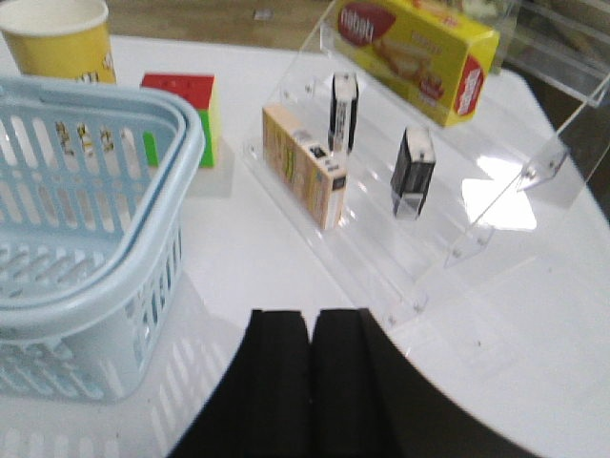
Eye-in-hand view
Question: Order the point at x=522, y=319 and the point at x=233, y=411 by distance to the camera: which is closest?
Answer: the point at x=233, y=411

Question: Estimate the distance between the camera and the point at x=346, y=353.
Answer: 0.097 metres

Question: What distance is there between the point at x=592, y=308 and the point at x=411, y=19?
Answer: 0.345 metres

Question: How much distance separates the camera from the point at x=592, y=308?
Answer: 0.490 metres

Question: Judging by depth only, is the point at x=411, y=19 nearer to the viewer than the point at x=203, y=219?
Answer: yes

